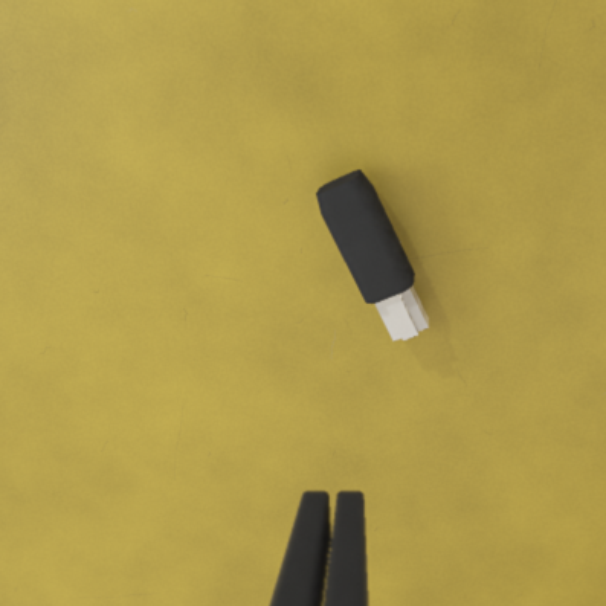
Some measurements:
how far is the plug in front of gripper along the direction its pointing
96 mm or so.
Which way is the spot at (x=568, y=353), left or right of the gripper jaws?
The answer is right.
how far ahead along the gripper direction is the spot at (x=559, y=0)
106 mm or so.
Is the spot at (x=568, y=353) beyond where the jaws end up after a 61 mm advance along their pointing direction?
yes
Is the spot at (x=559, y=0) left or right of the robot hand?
Right, I think.
